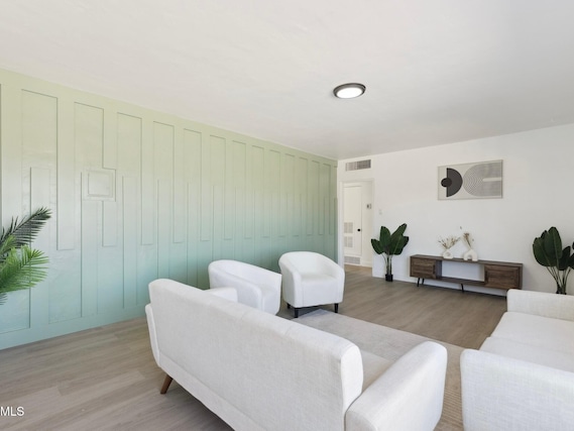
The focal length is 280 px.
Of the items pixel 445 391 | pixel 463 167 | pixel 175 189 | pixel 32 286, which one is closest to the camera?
pixel 445 391

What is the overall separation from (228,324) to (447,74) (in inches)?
116

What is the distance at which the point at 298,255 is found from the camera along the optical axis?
4.08 m

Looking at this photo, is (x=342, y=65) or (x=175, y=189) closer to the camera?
(x=342, y=65)

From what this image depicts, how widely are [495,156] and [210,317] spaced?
5388mm

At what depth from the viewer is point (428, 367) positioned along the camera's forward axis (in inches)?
48.8

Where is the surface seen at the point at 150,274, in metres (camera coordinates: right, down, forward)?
(-1.75, 0.75, 3.45)

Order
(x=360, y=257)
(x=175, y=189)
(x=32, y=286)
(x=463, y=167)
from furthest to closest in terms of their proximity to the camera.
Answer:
(x=360, y=257) → (x=463, y=167) → (x=175, y=189) → (x=32, y=286)

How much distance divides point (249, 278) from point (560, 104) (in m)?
4.34

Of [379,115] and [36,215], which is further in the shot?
[379,115]

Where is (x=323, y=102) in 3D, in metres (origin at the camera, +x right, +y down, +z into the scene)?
(0.43, -1.36, 3.35)

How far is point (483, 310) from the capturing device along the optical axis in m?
4.04

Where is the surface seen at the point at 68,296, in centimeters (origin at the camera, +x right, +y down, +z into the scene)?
(-233, 86, 283)

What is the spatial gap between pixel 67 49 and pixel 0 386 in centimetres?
269

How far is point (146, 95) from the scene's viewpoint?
308cm

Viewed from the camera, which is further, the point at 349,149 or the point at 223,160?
the point at 349,149

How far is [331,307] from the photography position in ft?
13.1

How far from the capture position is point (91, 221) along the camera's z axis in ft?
9.78

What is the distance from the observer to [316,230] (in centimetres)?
606

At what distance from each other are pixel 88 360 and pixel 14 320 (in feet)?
3.04

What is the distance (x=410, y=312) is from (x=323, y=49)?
3437 mm

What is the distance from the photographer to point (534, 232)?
4.52 metres

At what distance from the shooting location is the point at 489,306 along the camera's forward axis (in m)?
4.24
